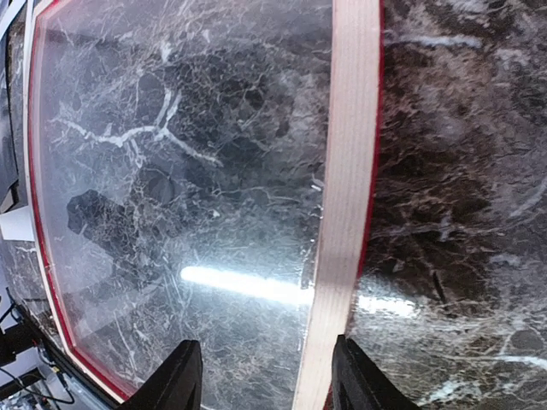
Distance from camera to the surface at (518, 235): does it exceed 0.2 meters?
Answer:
no
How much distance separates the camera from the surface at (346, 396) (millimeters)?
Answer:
77 millimeters
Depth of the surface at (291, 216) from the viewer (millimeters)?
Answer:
133 millimeters
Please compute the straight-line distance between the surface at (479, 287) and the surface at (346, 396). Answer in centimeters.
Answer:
7.3 centimeters
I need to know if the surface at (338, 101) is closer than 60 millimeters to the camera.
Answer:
no
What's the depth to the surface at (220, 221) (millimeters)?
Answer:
152 millimeters
